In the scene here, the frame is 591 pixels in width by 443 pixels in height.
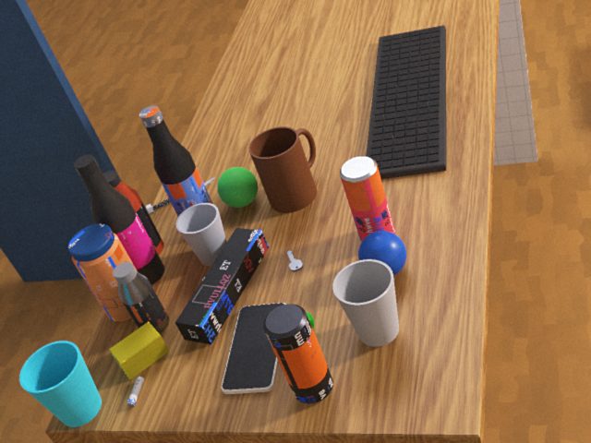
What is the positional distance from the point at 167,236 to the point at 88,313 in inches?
53.77

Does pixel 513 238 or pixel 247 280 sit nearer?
pixel 247 280

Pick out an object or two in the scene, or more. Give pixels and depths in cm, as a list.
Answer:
- mug (284, 169): 127.0 cm
- block (138, 350): 113.6 cm

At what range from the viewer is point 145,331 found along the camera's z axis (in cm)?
116.0

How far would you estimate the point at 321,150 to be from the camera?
1.428 metres

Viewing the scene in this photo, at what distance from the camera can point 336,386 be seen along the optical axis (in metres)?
1.042

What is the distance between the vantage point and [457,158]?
4.300 feet

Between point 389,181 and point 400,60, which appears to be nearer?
point 389,181

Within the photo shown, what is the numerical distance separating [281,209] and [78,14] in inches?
140.58

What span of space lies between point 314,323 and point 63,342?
33.5 cm

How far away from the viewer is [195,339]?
1163mm

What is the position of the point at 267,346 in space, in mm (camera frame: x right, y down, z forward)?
(-38, 168, 1113)

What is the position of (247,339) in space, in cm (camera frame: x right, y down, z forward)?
(-6.5, 16.1, 113.3)

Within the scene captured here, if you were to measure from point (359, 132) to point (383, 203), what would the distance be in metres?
0.300

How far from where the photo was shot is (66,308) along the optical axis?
8.789 feet

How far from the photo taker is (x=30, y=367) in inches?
43.13

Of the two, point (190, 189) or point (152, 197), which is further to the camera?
point (152, 197)

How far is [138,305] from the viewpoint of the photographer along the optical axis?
1161 mm
